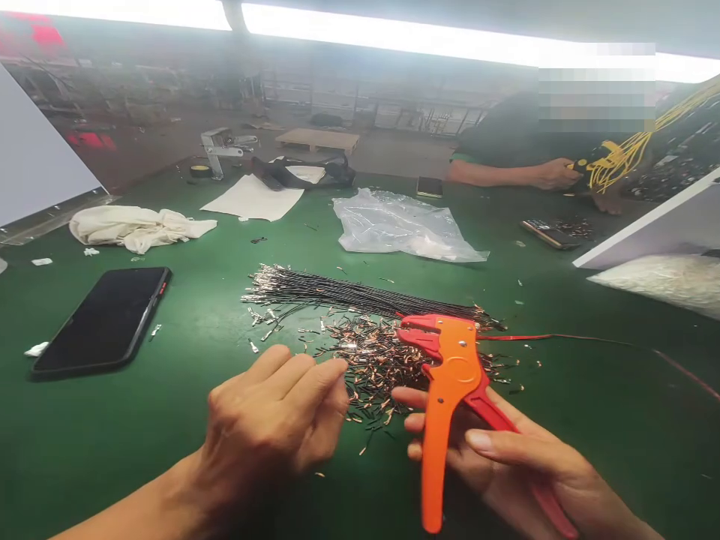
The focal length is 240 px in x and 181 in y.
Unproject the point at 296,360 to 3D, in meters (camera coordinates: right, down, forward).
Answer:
(-0.043, 0.081, 0.156)

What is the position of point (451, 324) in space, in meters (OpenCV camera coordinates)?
(0.085, 0.068, 0.231)

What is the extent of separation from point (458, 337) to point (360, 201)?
0.376 meters

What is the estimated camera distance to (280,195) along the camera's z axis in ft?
1.859

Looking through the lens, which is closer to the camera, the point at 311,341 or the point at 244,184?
the point at 311,341

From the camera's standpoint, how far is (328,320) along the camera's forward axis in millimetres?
304

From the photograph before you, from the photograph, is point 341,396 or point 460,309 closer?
point 341,396

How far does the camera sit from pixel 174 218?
0.383 meters

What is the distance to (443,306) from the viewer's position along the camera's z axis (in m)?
0.340

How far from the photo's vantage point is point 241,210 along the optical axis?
48.3cm

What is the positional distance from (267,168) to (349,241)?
1.167 ft

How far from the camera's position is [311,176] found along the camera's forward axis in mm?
676

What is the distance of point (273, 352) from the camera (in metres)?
0.160

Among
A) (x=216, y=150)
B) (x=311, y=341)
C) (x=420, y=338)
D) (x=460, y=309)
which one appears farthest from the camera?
(x=216, y=150)

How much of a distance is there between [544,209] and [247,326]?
0.852 meters

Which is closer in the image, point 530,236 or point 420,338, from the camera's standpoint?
point 420,338

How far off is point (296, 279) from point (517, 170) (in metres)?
0.794

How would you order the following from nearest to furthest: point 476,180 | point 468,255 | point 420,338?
point 420,338 < point 468,255 < point 476,180

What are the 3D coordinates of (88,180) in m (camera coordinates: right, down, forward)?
(-0.539, -0.238, 0.428)

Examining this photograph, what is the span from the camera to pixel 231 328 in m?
0.275

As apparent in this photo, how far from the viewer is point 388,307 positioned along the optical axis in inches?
12.83

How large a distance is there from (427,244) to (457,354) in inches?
10.32

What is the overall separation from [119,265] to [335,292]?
0.319 m
